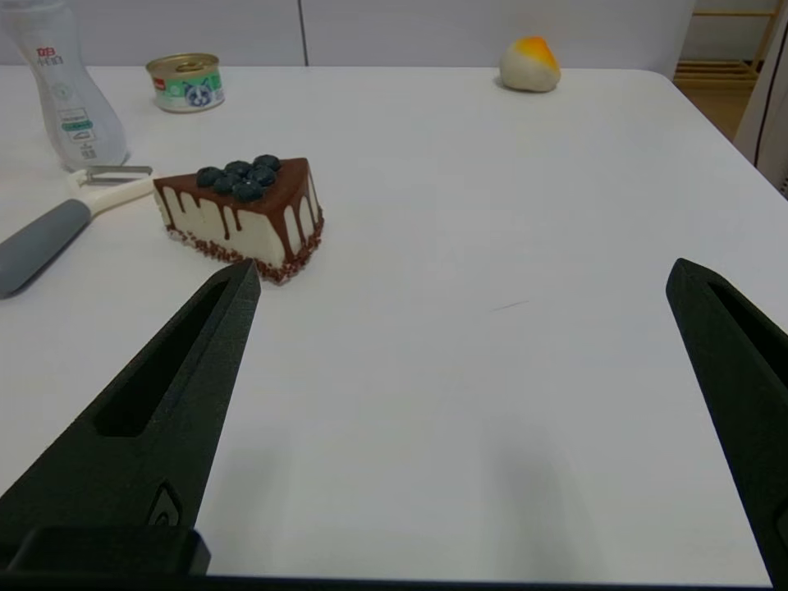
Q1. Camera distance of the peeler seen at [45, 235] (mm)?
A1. 334

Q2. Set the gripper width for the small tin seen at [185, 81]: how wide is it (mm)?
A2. 65

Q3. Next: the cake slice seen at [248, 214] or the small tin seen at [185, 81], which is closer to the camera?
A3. cake slice

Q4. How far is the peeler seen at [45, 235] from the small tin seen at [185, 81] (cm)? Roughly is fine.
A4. 25

